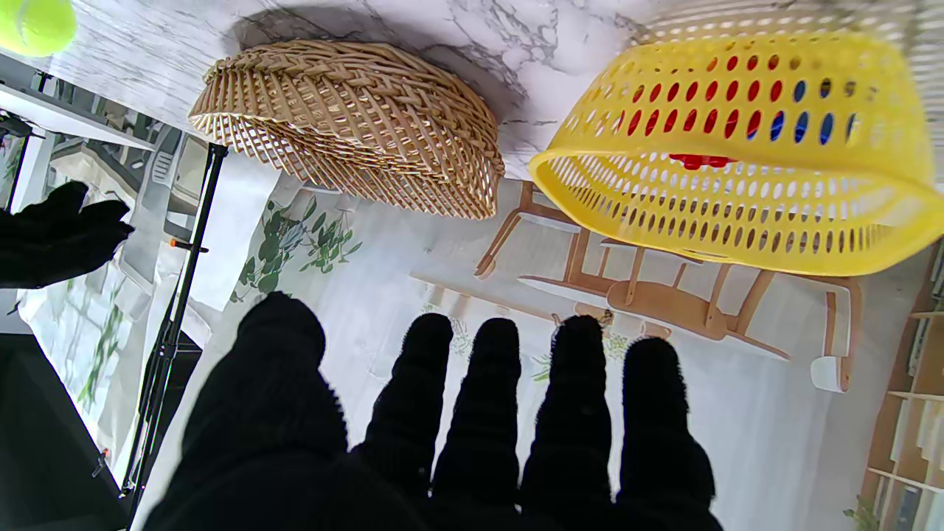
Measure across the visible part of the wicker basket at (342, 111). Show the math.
Actual size ≈ 24.0 cm
Edge pixels: (210, 70), (502, 160)
Apparent size = √((502 − 210)² + (160 − 70)²) = 306 px
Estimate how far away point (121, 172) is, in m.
1.793
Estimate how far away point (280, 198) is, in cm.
110.1
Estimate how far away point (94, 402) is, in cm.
151.9
